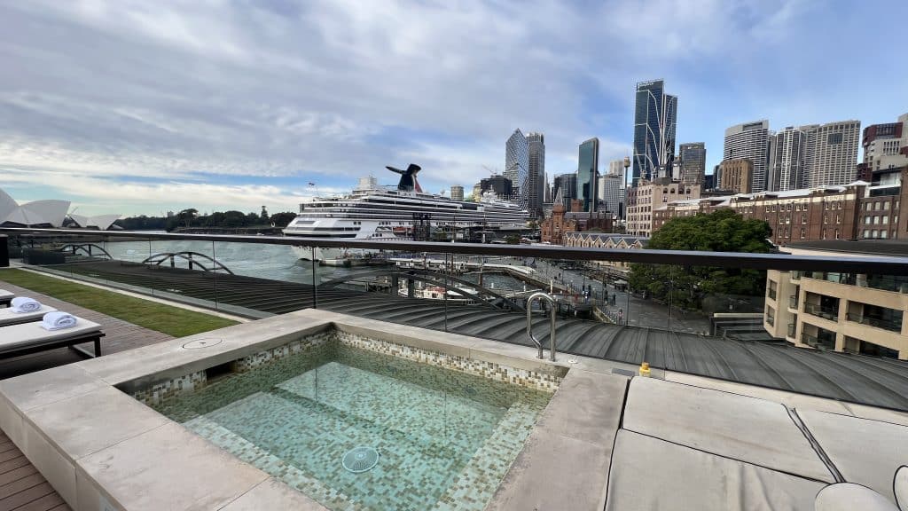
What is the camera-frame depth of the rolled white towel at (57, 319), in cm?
281.6
